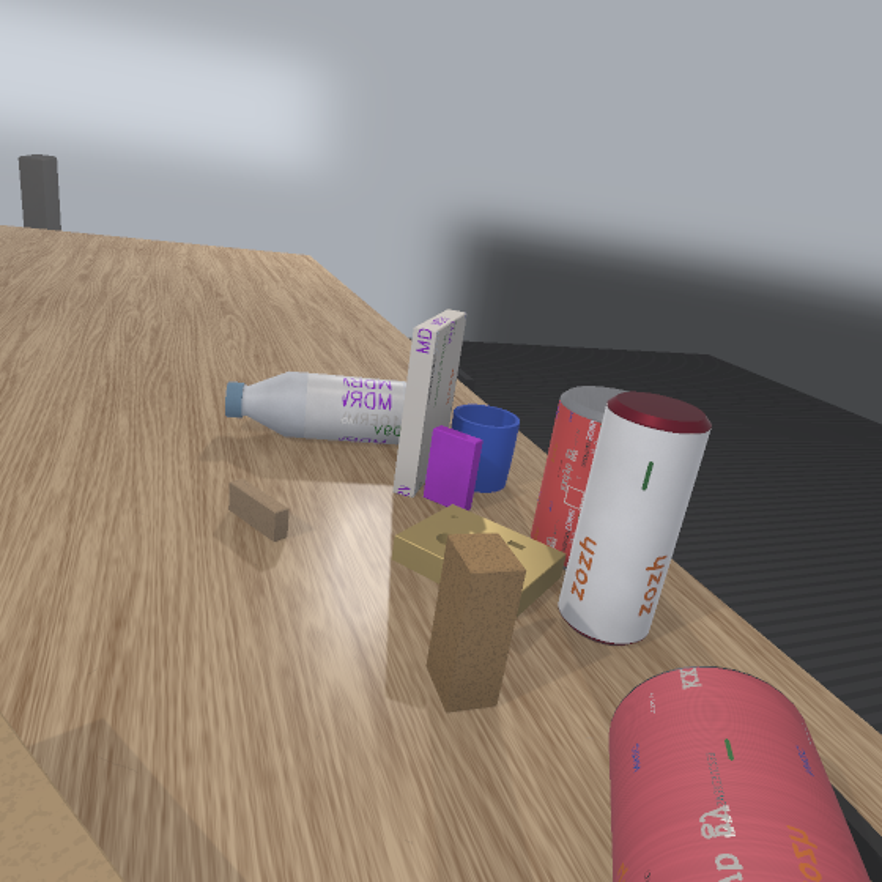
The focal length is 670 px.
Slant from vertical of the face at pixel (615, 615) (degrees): 0°
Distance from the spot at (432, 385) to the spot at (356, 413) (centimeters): 10.3 cm
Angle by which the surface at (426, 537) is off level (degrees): 0°
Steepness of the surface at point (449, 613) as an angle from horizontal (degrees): 90°
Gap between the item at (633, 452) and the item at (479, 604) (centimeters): 6.6 cm
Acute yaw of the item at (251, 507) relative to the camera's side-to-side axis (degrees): 42°
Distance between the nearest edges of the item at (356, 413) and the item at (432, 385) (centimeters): 0.7 cm
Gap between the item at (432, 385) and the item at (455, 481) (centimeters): 0.6 cm
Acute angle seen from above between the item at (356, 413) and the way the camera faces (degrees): 78°
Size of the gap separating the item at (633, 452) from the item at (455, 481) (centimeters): 11.1 cm
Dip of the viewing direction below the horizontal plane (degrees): 21°
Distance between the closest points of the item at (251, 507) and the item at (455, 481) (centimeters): 11.9 cm
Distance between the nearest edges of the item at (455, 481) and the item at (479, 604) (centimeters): 16.2 cm
